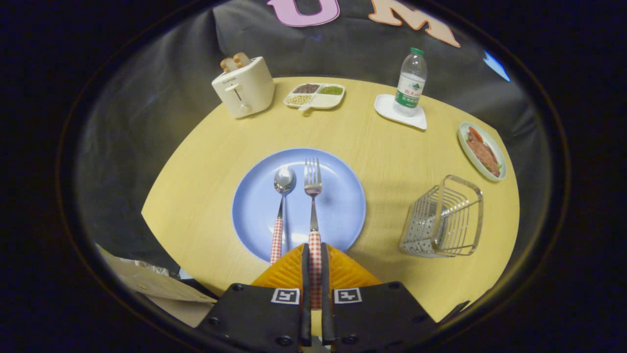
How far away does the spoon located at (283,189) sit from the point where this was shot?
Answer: Approximately 26.4 cm
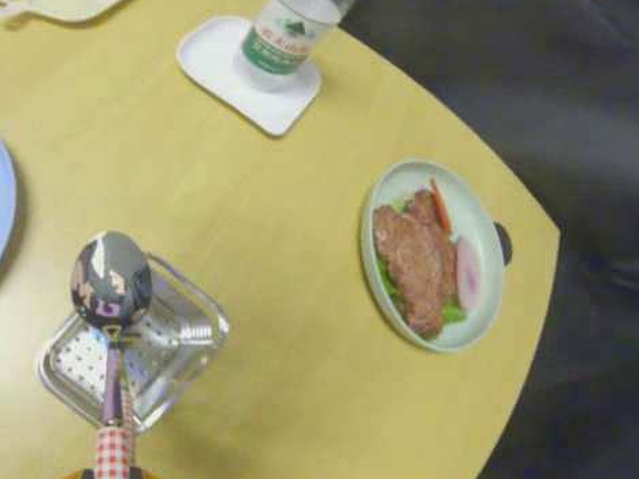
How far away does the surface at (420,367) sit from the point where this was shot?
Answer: Approximately 42.8 cm
